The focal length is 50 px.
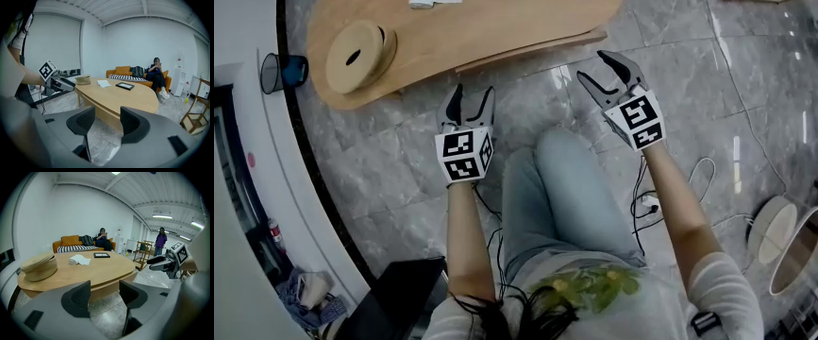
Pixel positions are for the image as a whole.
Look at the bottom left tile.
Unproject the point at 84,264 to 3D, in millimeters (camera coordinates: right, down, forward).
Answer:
(-133, 58, 308)

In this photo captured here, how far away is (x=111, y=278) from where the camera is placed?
0.23 meters

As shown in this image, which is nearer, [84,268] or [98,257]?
[84,268]

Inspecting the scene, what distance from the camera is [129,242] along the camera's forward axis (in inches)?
105.42

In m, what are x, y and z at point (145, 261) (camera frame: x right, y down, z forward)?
(1.325, 0.170, 1.338)

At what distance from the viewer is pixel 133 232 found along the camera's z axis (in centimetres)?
288.8

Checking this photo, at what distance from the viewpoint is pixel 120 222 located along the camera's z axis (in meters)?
2.06

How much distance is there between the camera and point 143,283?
2.314ft

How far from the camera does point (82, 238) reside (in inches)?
56.76

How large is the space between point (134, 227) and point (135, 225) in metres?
0.28

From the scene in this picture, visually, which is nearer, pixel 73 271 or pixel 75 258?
pixel 73 271

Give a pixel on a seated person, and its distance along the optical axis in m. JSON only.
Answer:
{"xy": [102, 238], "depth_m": 1.680}

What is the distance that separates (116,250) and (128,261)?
1.88m

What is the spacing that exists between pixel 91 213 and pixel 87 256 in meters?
1.79

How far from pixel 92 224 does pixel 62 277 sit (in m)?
1.86

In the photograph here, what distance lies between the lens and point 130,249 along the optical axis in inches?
105.68

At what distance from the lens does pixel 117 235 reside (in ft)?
6.86
